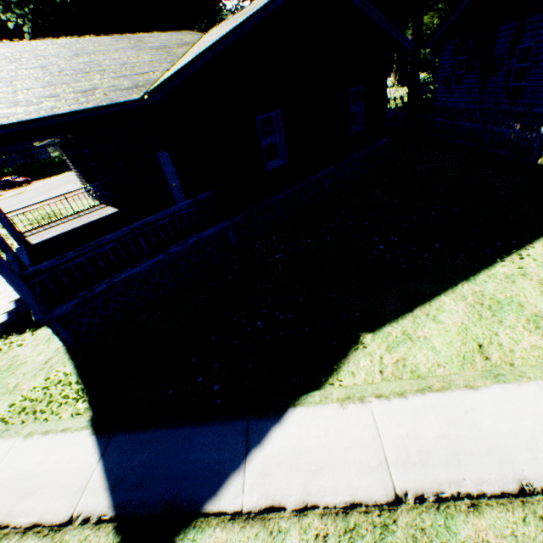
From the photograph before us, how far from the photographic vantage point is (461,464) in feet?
10.2

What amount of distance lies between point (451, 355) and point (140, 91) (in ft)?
25.4

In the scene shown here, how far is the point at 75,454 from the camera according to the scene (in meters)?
4.15

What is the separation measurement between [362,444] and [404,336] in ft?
6.84

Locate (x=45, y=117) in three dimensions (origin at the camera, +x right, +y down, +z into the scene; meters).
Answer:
(-3.82, -2.60, 4.58)

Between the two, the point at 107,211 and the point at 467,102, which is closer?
the point at 107,211

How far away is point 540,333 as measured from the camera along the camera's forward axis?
14.2 feet

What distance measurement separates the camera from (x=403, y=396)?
3.86 m

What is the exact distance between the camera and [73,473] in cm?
391

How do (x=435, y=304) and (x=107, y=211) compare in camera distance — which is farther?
(x=107, y=211)

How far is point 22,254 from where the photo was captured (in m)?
9.88

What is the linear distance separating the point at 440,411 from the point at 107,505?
451 cm

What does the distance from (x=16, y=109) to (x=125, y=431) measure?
5738 mm

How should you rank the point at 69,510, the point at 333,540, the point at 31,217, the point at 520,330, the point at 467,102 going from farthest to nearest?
the point at 31,217 → the point at 467,102 → the point at 520,330 → the point at 69,510 → the point at 333,540

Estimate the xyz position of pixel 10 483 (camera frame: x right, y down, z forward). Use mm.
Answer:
(-3827, 3105, 3982)

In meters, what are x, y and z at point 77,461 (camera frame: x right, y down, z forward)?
(-2.89, 2.83, 4.05)

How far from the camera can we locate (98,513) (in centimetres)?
343

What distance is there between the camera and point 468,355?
14.0 feet

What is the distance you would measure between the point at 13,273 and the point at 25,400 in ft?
8.30

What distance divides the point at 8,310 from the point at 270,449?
27.2 ft

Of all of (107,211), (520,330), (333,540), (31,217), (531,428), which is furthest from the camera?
(31,217)

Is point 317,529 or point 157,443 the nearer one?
point 317,529

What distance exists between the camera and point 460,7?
15.0m
